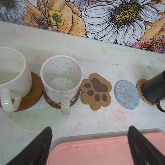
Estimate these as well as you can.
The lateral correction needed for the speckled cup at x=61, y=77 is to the left.
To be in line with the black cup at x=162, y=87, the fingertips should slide 23.4 centimeters to the right.
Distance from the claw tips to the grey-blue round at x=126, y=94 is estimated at 28.9 centimeters.
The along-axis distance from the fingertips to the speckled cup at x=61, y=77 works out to 20.0 centimeters.
